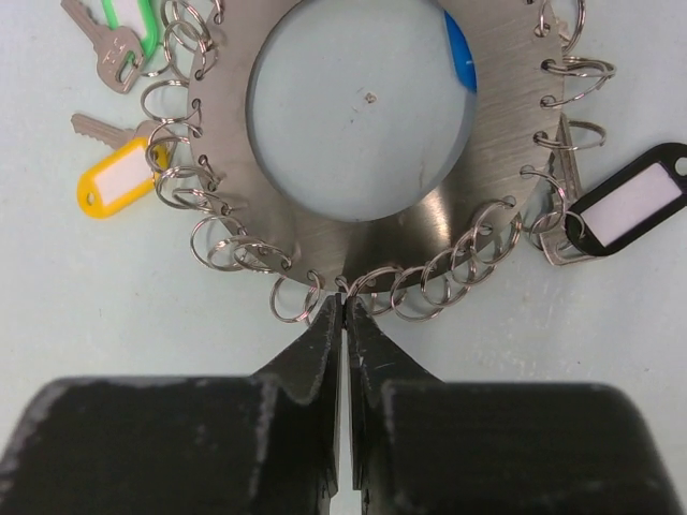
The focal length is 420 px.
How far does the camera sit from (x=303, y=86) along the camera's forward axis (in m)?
0.172

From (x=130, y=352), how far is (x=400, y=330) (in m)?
0.125

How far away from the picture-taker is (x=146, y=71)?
0.185 meters

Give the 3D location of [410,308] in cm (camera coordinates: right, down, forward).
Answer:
(2.4, 1.9, 16.5)

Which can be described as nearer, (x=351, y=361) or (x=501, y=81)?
(x=351, y=361)

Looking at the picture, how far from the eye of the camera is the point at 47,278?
199 millimetres

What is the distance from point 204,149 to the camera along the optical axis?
175 millimetres

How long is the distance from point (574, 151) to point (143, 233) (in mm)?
181

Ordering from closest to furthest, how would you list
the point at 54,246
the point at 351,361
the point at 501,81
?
the point at 351,361
the point at 501,81
the point at 54,246

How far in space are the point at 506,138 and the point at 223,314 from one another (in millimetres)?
132

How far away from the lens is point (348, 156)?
0.170 metres

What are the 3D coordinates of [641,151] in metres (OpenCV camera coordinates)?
(0.104, -0.039, 0.148)

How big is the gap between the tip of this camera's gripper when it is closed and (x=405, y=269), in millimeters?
27

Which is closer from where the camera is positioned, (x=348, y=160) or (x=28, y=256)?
(x=348, y=160)

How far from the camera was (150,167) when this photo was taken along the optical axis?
178mm

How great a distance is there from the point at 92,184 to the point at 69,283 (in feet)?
0.165

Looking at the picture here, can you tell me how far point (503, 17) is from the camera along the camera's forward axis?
0.143 metres

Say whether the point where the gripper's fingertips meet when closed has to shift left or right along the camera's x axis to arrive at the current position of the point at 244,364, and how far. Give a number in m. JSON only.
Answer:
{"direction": "left", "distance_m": 0.044}

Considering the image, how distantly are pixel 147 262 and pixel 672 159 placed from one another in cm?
21.0

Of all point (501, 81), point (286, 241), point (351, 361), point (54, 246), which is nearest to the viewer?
point (351, 361)

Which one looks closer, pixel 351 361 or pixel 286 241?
pixel 351 361

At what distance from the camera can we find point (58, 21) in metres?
0.192

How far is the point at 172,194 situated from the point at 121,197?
0.026 metres

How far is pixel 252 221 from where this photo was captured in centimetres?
17.0

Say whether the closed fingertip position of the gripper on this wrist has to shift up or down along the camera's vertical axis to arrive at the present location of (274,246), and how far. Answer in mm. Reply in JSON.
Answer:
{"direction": "up", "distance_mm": 22}

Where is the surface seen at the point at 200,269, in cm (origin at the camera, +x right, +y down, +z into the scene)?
(-6.5, 0.4, 18.3)

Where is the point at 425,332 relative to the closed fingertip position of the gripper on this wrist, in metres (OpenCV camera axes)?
(0.032, 0.011, 0.016)
